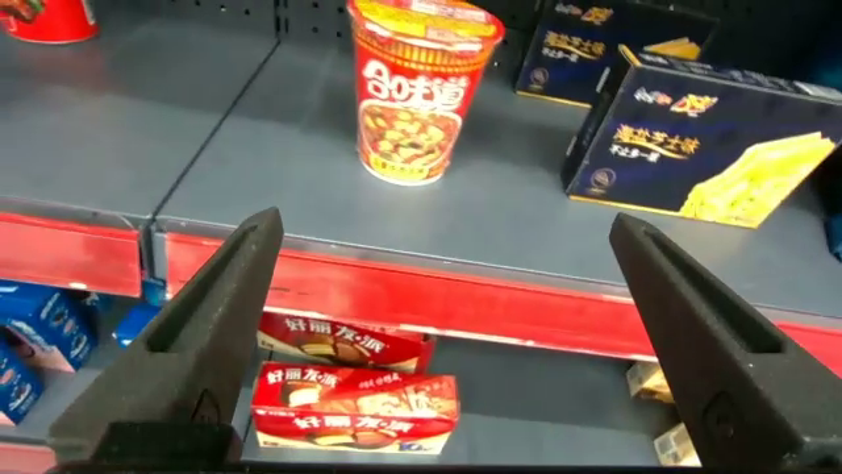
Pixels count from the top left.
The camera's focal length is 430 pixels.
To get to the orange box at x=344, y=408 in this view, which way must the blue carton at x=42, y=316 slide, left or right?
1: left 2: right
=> 2
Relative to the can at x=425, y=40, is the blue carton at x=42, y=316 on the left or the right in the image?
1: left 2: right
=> 1
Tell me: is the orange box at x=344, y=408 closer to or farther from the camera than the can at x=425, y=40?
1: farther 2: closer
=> 1
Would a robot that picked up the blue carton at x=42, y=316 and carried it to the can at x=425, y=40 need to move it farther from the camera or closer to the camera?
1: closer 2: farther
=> 1
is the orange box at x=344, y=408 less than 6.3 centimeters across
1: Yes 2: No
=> 2
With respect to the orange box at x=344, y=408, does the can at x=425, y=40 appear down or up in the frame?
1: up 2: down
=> 1
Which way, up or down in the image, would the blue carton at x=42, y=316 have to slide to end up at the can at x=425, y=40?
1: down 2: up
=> 2
